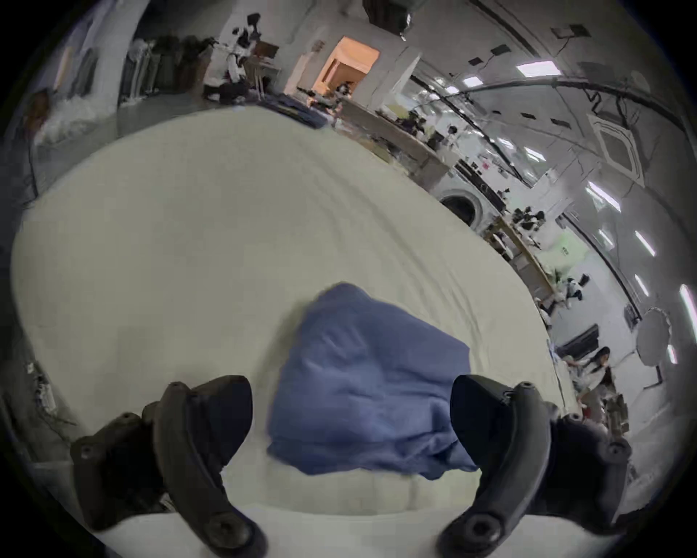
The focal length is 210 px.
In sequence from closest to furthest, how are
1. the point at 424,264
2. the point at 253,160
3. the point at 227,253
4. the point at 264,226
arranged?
the point at 227,253 → the point at 264,226 → the point at 253,160 → the point at 424,264

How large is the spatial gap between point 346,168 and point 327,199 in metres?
0.227

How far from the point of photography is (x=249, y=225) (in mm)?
230

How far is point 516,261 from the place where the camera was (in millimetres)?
3961

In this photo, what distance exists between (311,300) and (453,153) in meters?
1.601

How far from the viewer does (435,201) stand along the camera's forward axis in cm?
91.6

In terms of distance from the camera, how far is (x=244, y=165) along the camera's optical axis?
291mm

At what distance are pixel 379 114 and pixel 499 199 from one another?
109.5 centimetres

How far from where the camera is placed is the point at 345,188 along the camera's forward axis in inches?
16.59

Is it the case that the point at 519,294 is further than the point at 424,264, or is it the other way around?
the point at 519,294

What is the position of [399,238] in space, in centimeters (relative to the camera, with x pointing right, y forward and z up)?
(10.4, 41.1, 8.5)

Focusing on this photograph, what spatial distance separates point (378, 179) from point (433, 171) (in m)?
1.049

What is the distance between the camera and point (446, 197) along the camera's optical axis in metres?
1.371

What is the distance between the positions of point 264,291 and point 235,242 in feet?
0.225

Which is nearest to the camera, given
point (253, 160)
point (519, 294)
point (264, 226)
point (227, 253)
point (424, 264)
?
point (227, 253)

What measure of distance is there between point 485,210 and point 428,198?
34.41 inches

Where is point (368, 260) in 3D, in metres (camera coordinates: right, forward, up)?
(0.030, 0.310, 0.029)

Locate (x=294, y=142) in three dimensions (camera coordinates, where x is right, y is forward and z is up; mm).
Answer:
(-144, 457, 364)

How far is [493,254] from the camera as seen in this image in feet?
3.292

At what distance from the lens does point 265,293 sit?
0.194 meters

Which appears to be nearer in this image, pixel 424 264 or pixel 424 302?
pixel 424 302

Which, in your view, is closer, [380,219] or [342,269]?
[342,269]

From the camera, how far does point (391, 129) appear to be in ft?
3.725
